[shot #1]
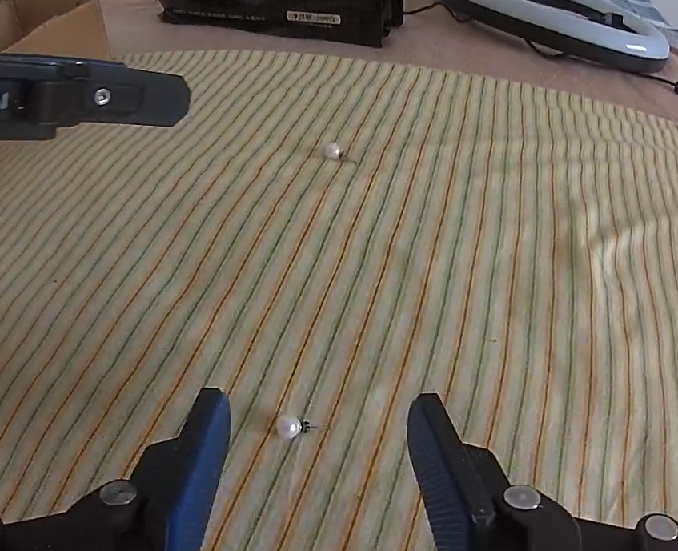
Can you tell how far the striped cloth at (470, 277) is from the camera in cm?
The striped cloth at (470, 277) sits about 20.3 cm away.

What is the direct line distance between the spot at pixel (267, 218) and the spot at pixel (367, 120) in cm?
I'd say 9.7 cm.

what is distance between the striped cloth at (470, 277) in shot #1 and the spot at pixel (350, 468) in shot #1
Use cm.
Roughly 9.5 cm.

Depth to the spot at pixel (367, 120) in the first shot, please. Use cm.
The depth is 27.8 cm.

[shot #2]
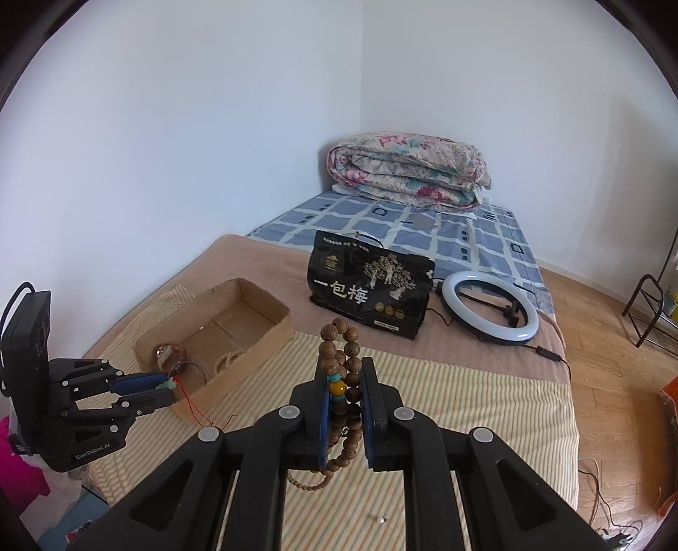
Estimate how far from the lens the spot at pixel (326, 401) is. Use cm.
It's about 8.5 cm away.

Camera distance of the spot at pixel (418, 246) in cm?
Its depth is about 80.6 cm.

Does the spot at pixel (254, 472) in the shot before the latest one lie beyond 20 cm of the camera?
no

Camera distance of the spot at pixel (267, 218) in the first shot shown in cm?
I'd estimate 22.3 cm.

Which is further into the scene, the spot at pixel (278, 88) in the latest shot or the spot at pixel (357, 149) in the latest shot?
I'd go with the spot at pixel (357, 149) in the latest shot.

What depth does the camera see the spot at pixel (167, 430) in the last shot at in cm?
Somewhere near 29.5 cm.

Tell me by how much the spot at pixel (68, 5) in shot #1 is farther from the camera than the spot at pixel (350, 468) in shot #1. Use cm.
Estimated 17.6 cm.

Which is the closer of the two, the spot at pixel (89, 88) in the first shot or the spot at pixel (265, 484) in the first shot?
The nearer one is the spot at pixel (89, 88) in the first shot.

